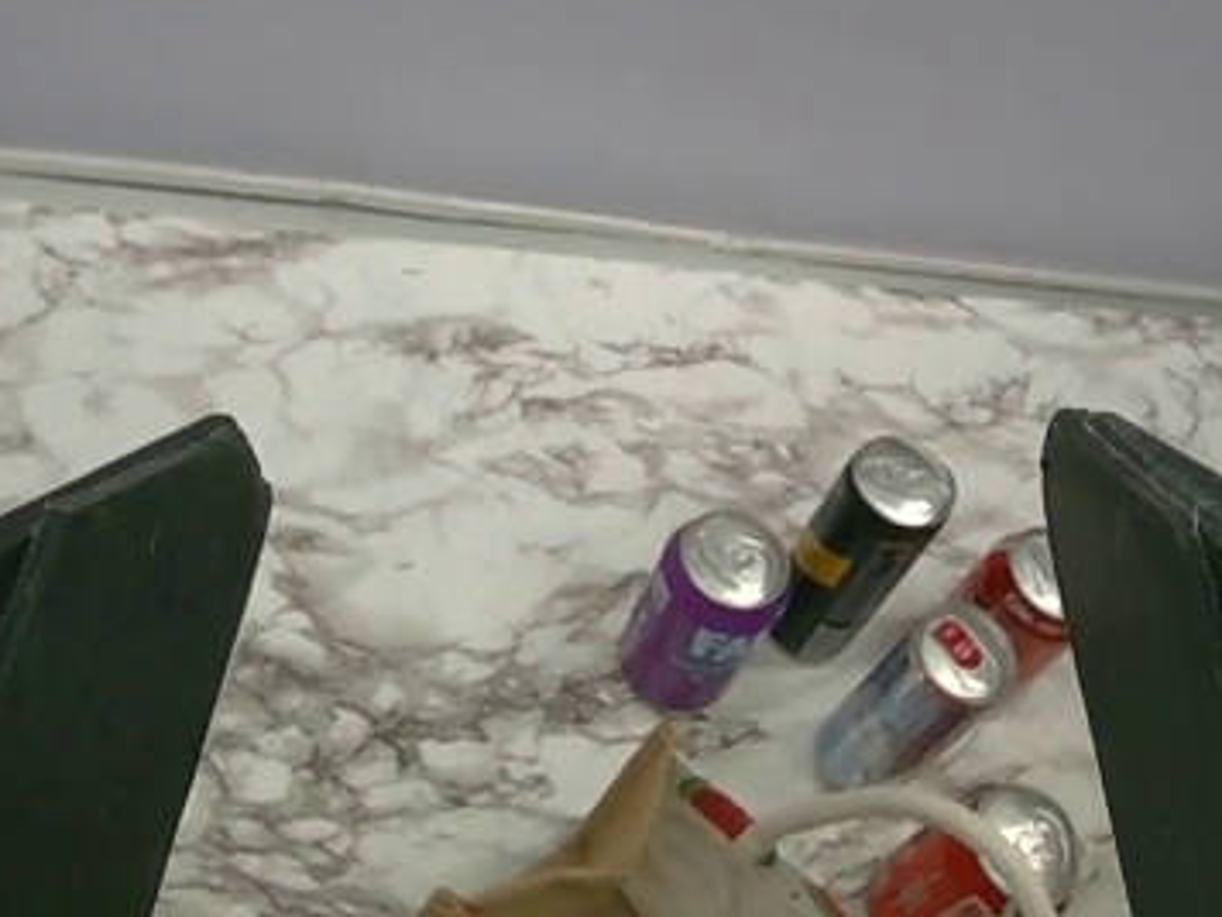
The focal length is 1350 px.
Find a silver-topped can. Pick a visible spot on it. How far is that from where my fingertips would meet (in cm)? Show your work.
Where the fingertips would meet: pixel (650, 444), depth ~ 14.9 cm
Silver-topped can: pixel (952, 668), depth ~ 62.2 cm
Forward = object depth - fingertip depth = 62.2 - 14.9 = 47.3 cm
Right of the fingertips ~ 11.6 cm
Down from the fingertips ~ 16.2 cm
Total distance = sqrt(forward**2 + right**2 + down**2) = sqrt(47.3**2 + 11.6**2 + 16.2**2) = 51.3 cm
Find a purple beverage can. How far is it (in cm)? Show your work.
Pixel: (715, 592)
Edge pixels: (646, 584), (756, 639)
Span in pixels = sqrt((756 - 646)**2 + (639 - 584)**2) = 123 px
True span ~ 6.1 cm
Distance from the camera = focal length * true span / span in pixels = 1350 * 6.1 / 123 = 67.0 cm
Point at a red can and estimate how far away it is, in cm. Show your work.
Pixel: (1014, 582)
Edge pixels: (993, 552), (1062, 650)
Span in pixels = sqrt((1062 - 993)**2 + (650 - 552)**2) = 120 px
True span ~ 6.0 cm
Distance from the camera = focal length * true span / span in pixels = 1350 * 6.0 / 120 = 67.5 cm
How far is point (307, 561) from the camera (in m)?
0.70
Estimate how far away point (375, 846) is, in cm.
62.0
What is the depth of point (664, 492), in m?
0.80
